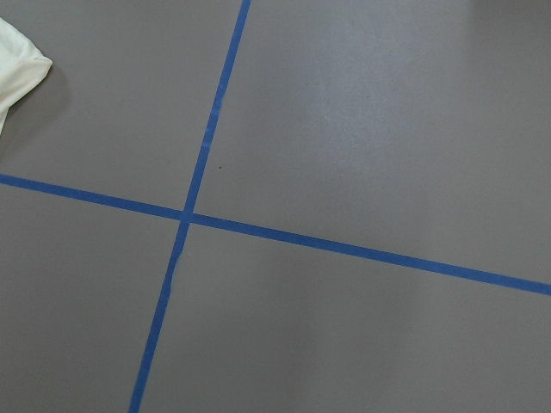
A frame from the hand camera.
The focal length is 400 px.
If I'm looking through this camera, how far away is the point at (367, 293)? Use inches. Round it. Looks like 15 in.
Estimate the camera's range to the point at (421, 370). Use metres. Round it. Around 0.36 m.
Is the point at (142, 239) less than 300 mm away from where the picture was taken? no
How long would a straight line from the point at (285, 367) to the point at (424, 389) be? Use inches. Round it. 5 in or so.
